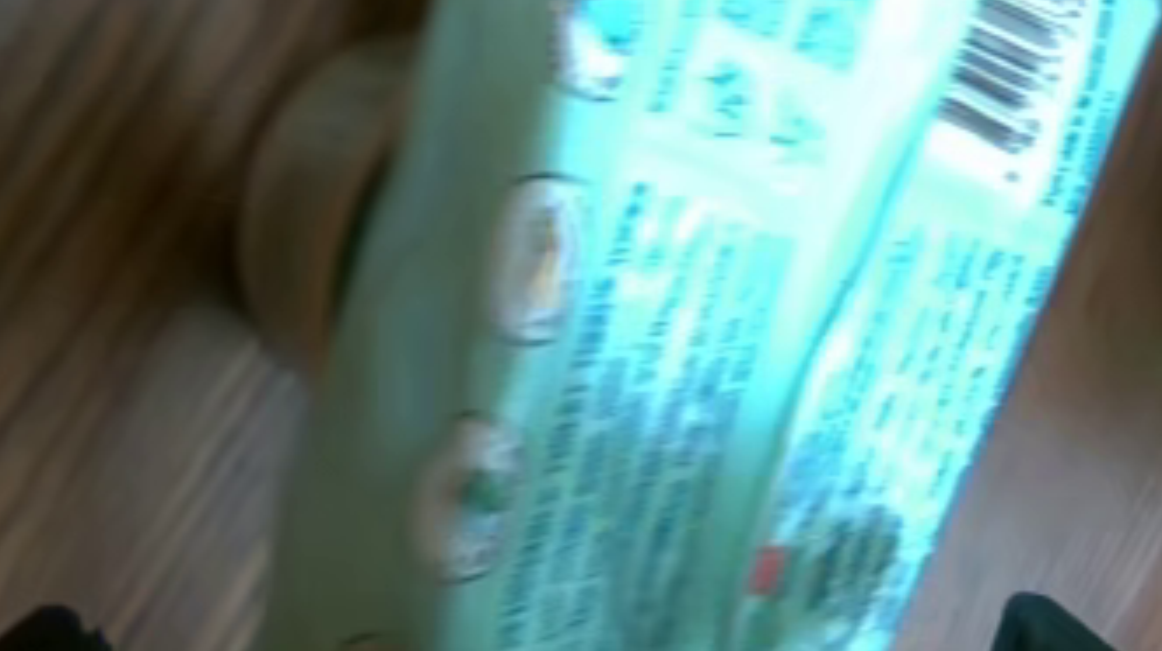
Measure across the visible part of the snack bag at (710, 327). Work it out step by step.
Actual span ≈ 6.4 cm
Opposite edges: (372, 222), (990, 414)
Apparent span = √((990 - 372)² + (414 - 222)²) = 647 px
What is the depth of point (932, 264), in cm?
11.1
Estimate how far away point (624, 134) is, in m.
0.091
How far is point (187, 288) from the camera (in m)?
0.188
